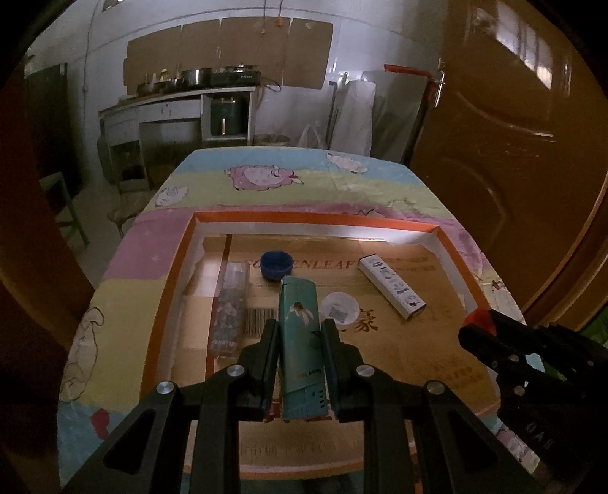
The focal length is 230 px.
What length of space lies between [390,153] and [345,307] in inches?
55.62

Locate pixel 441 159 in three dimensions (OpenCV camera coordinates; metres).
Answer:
(0.557, -0.423, 0.735)

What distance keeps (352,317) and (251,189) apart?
24.7cm

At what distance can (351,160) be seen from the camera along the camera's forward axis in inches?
18.85

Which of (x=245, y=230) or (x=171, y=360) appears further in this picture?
(x=245, y=230)

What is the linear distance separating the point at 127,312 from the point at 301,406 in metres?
0.17

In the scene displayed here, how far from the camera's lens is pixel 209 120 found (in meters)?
1.28

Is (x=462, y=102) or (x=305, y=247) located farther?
(x=462, y=102)

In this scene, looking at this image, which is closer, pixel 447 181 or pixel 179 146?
pixel 447 181

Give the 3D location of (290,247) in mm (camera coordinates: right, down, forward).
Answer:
(-11, -19, 246)

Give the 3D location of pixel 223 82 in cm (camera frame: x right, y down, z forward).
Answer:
(-47.9, -112.0, 104.3)

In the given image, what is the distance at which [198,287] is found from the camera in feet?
0.64

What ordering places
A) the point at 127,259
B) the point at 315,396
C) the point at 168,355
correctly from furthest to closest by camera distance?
the point at 127,259 → the point at 168,355 → the point at 315,396

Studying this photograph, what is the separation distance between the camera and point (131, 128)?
1103 millimetres

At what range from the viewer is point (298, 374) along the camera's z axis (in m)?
0.10

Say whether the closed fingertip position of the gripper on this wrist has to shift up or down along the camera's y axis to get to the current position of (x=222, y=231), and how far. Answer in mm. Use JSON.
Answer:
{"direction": "up", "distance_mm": 71}

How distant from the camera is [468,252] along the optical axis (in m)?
0.29

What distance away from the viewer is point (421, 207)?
370mm

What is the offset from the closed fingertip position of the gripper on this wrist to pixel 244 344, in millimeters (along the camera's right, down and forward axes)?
(-42, 24, 34)

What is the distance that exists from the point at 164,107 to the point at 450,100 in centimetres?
158.9

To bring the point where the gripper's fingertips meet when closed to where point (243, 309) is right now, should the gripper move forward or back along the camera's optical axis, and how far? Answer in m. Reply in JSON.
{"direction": "forward", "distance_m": 0.038}

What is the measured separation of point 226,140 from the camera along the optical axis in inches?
54.59

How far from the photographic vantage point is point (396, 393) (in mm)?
63

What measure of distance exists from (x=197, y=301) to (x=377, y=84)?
6.708ft

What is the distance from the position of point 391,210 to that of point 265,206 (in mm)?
194

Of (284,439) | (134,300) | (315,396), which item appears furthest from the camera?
(134,300)

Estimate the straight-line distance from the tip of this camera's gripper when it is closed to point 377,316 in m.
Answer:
0.09
